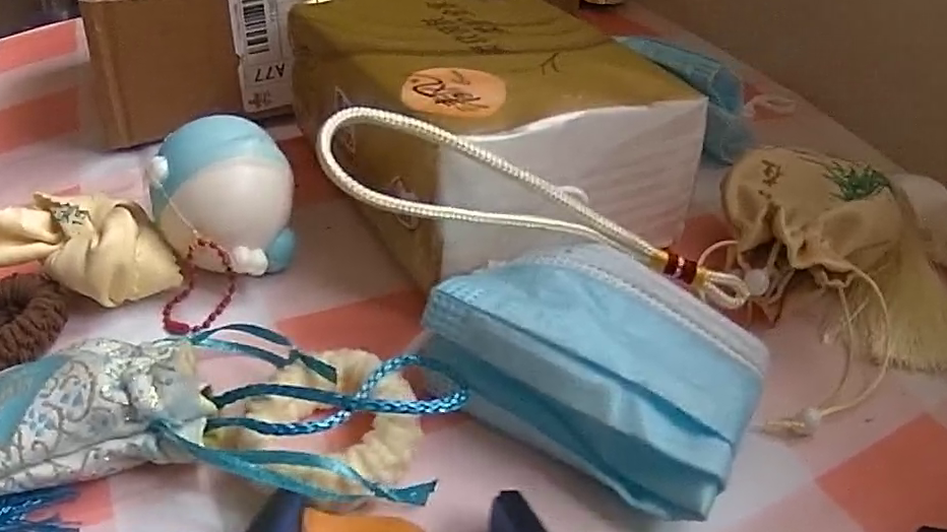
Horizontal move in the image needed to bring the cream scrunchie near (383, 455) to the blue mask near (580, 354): right.
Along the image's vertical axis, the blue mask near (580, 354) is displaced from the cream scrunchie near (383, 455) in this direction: up.
